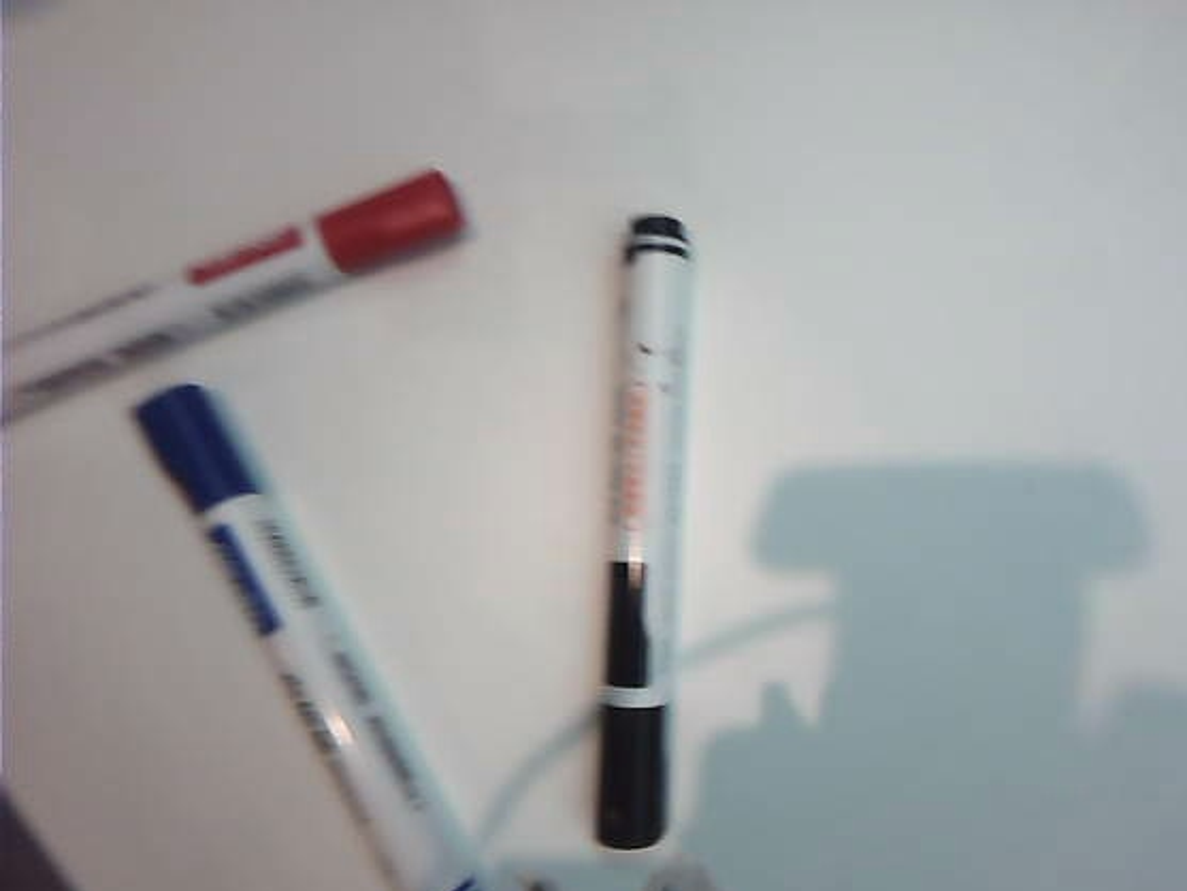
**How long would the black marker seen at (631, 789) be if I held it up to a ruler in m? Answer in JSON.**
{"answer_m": 0.142}

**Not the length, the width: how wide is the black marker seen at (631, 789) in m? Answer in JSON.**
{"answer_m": 0.014}

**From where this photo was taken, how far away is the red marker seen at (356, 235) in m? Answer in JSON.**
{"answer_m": 0.227}

